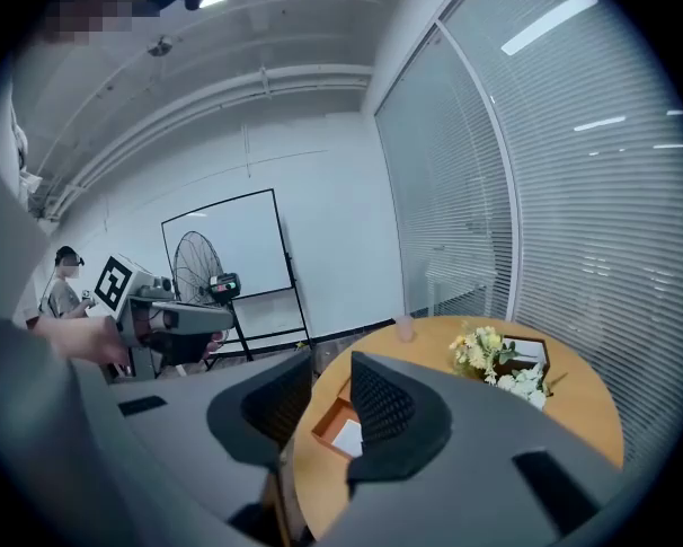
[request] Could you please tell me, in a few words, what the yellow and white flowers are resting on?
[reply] A round wooden table
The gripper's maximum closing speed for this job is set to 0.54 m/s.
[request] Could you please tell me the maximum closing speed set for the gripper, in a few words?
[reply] 0.54 m/s
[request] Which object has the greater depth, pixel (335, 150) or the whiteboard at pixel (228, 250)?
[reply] Pixel (335, 150)
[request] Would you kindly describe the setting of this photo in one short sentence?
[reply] It is an indoor room with white walls and large glass panels with blinds.
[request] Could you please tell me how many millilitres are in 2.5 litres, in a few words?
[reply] 2500 millilitres
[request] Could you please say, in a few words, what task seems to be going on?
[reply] Handling items on a table with a gripper
